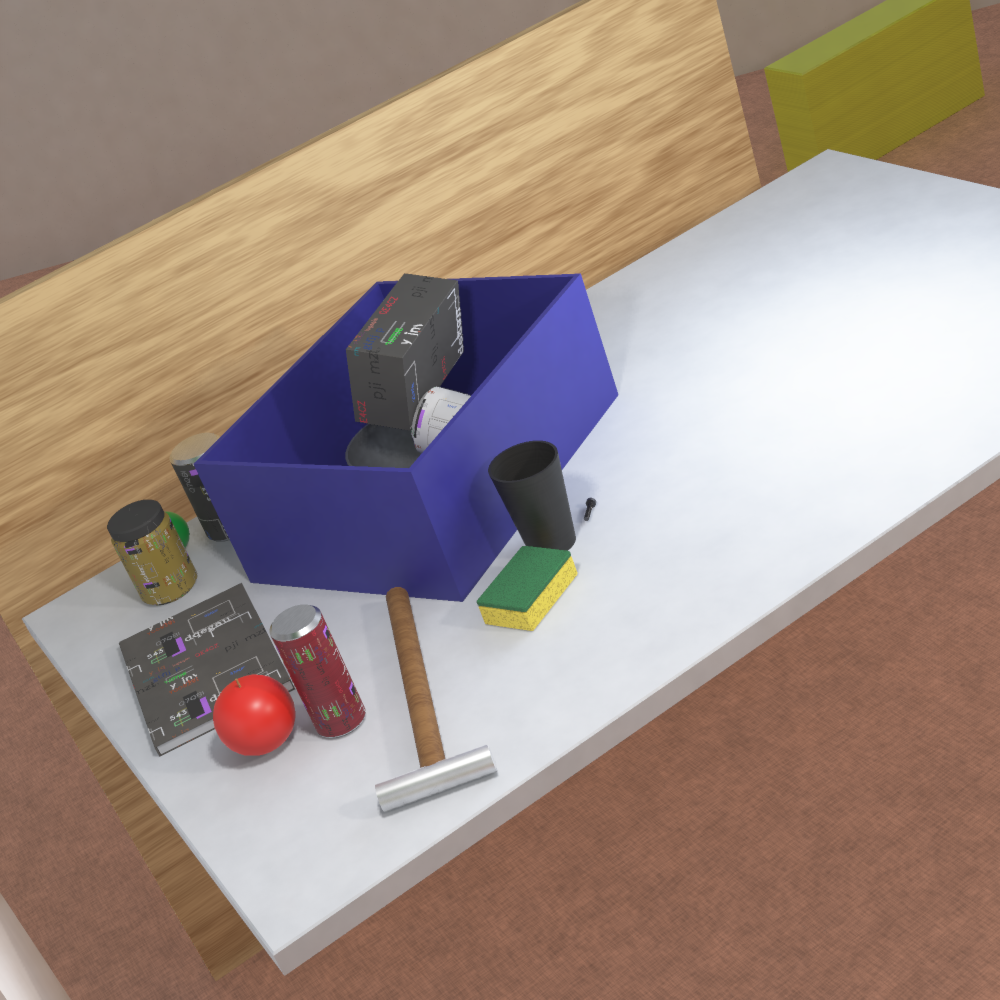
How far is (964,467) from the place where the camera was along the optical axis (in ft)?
5.592

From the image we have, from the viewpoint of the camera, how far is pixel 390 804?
1.524 meters

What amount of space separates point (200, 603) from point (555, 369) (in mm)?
487

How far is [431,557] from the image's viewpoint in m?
1.759

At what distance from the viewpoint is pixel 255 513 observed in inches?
73.15

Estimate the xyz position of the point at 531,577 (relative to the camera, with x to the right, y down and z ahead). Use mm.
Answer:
(32, 80, 1721)

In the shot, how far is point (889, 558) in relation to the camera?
2.987 m

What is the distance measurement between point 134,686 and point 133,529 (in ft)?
0.632

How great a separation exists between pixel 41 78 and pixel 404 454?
3751 millimetres

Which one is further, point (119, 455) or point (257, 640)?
point (119, 455)

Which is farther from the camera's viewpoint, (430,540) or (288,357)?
(288,357)

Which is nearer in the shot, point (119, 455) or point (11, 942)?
point (11, 942)

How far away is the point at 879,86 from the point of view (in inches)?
169.11

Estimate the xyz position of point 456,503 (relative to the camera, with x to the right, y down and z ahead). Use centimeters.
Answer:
(-4.6, 0.4, 176.2)

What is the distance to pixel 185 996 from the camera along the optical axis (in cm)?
262.1

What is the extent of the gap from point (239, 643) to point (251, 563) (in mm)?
130

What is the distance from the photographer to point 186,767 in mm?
1688

